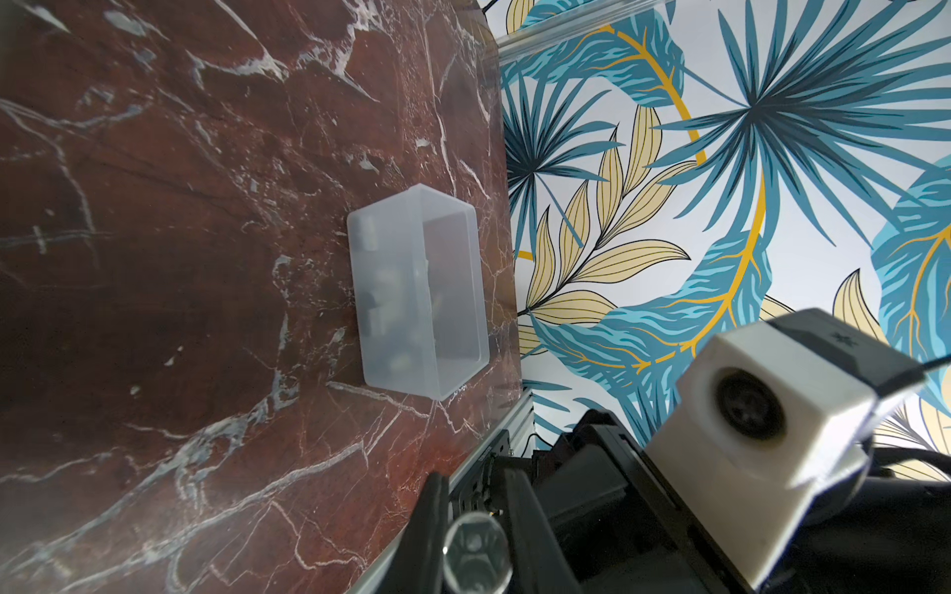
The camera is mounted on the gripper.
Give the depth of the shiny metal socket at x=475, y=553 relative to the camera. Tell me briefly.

The distance between the lens and the shiny metal socket at x=475, y=553 is 6.6 cm.

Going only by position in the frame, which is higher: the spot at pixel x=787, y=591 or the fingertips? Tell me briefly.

The fingertips are higher in the frame.

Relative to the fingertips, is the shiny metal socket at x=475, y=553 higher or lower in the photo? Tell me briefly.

The shiny metal socket at x=475, y=553 is lower in the photo.

